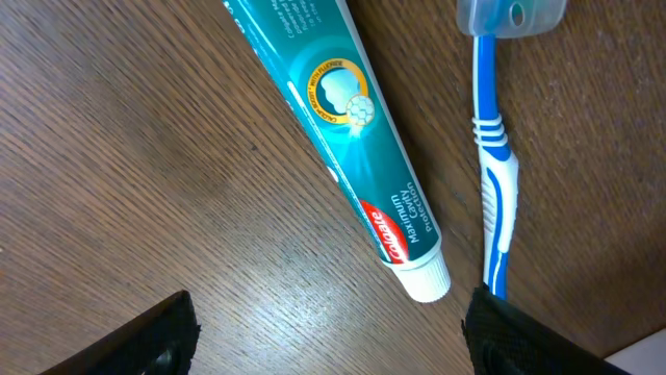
### Under 10 cm from my fingertips to the Colgate toothpaste tube located at 354,135?
Yes

### Tell me the up/down offset of the blue toothbrush located at 497,178 relative to the end effector's line of sight in the wrist image.
2.8 cm up

### Could you tell me how far to the left or right the blue toothbrush located at 497,178 is from the fingers?
5.3 cm right

### Teleop check — nudging the hand 5 cm forward, would it still be short of the blue toothbrush located at 497,178?
No

